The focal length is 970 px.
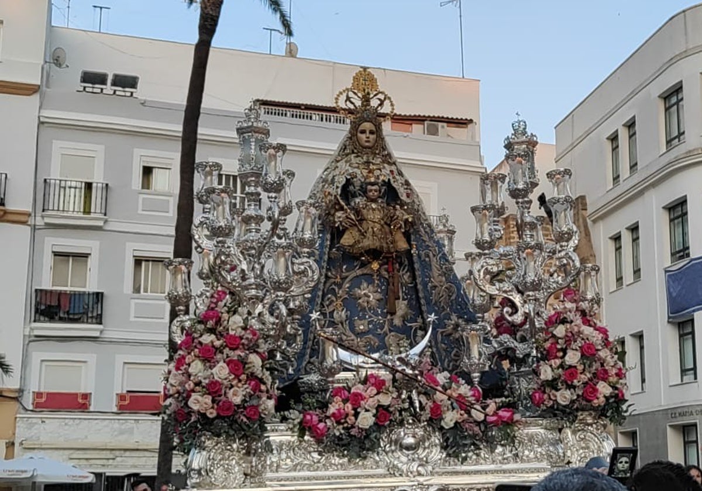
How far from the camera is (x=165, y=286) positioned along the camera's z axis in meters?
20.8

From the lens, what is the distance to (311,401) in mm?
8141

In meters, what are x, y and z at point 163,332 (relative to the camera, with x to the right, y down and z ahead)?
(-3.99, 1.85, 20.56)

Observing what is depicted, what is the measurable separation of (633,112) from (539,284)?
45.8 feet

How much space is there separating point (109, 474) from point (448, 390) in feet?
42.8

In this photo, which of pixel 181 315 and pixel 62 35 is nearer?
pixel 181 315

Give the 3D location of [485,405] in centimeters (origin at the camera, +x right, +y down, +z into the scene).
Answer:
(114, 135, 816)

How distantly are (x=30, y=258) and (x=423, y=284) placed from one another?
12.6 m

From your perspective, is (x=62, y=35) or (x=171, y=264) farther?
(x=62, y=35)

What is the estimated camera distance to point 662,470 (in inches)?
118

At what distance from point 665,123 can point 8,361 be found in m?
14.2

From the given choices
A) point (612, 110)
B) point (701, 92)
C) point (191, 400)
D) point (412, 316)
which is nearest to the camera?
point (191, 400)

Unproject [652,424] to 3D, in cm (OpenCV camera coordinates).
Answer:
(617, 366, 1980)

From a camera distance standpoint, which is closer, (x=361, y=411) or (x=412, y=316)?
(x=361, y=411)

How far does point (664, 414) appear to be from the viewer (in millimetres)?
19359

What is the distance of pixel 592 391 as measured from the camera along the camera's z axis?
832cm

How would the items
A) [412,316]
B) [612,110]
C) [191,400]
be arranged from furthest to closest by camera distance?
[612,110] → [412,316] → [191,400]

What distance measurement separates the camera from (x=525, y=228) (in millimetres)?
9031

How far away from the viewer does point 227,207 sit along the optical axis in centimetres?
808

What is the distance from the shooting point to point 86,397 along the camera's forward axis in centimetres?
1959

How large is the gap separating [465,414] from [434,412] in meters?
0.28

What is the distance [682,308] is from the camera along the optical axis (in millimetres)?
18797

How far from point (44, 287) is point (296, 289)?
12.6m
